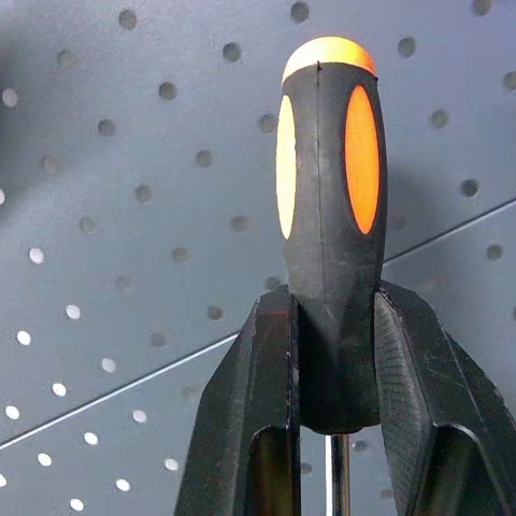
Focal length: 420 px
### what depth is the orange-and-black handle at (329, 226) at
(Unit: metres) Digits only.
0.083

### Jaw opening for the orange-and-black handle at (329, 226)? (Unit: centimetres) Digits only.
2.1

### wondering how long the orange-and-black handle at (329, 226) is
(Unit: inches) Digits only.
3.3

